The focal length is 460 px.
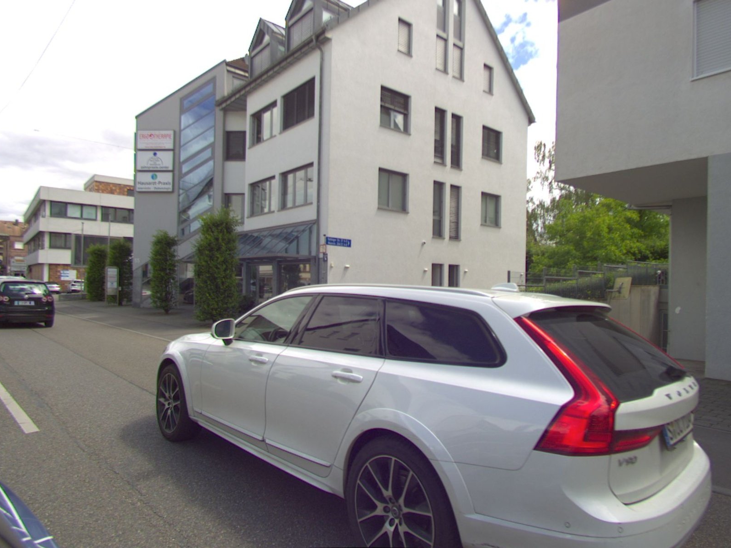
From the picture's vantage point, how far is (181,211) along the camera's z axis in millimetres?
24007

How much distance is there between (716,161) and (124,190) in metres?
66.5

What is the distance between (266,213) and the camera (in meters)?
20.6

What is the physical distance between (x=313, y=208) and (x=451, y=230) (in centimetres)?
705

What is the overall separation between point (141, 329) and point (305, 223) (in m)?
6.77

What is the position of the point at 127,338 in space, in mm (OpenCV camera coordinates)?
(-6646, 1755, 12781)

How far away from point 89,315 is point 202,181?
326 inches

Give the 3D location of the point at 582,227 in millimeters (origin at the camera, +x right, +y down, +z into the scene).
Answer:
(14700, -3082, 30780)

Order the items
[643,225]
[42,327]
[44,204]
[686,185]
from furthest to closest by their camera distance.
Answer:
[44,204]
[643,225]
[42,327]
[686,185]

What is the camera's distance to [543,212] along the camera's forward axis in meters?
53.1

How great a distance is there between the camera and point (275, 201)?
19446 millimetres

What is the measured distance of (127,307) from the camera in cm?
2664

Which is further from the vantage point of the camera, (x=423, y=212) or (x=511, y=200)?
(x=511, y=200)

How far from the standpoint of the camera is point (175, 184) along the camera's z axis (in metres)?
24.0

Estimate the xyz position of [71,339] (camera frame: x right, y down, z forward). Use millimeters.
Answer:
(-7909, 1704, 12352)

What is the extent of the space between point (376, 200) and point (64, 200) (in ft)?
170

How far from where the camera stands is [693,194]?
11030 mm

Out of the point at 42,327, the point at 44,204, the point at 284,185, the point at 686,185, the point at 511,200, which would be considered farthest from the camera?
the point at 44,204

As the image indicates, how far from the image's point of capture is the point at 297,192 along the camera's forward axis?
61.2 feet

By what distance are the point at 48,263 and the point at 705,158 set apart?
62.6 meters

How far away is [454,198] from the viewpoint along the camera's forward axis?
2126 cm

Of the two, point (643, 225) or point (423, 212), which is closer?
point (423, 212)

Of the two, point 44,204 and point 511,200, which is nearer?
point 511,200
